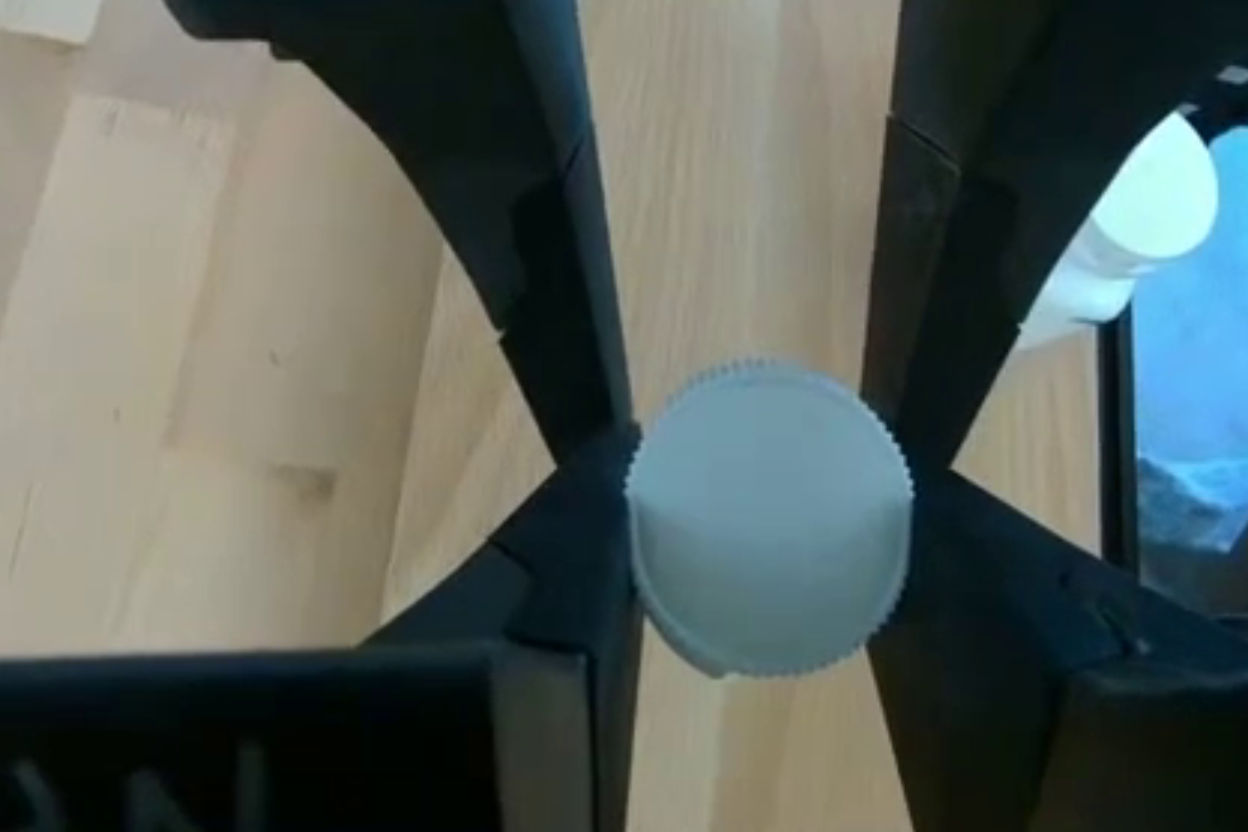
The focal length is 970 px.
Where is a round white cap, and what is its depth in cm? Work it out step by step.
Location: (767, 480)
Opposite edges: (769, 363), (769, 674)
Span in pixels = 674 − 363 = 311 px
True span ≈ 3.1 cm
Depth = focal length × true span ÷ span in pixels = 970 × 3.1 ÷ 311 = 9.7 cm
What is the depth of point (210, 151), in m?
0.292
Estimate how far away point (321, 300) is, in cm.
28.9
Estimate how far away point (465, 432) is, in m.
0.251
